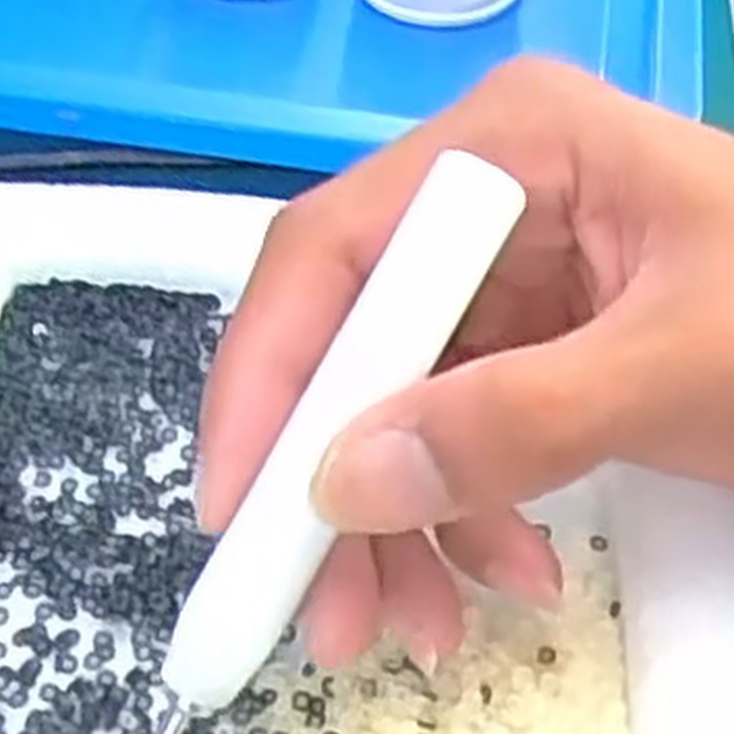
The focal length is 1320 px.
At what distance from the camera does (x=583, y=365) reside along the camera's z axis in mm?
191

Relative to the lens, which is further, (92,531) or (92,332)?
(92,332)

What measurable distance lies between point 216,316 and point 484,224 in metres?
0.117

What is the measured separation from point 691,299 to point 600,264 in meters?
0.022

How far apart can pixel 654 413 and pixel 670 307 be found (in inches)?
0.67

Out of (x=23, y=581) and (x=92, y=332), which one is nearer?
(x=23, y=581)

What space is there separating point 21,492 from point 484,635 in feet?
0.322

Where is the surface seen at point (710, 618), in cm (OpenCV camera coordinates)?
(6.3, 4.6, 24.1)

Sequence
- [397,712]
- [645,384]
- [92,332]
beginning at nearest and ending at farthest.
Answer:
[645,384] < [397,712] < [92,332]

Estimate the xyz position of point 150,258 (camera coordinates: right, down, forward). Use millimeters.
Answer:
(-51, -26, 314)

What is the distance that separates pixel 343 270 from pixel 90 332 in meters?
0.110

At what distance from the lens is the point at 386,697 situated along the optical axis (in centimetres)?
24.1

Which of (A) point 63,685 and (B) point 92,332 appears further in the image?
(B) point 92,332

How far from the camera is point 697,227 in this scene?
0.677ft

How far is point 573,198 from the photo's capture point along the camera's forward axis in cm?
21.3

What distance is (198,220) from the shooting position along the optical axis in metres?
0.314

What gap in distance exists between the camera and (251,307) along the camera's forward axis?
0.683 feet

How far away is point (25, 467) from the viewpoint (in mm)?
279

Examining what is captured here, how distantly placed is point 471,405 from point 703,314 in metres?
0.038

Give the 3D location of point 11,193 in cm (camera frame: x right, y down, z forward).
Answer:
(-8.4, -4.1, 31.4)

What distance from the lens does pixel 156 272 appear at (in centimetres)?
31.4

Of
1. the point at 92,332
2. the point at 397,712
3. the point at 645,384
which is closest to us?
the point at 645,384

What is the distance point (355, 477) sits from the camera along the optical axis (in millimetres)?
197
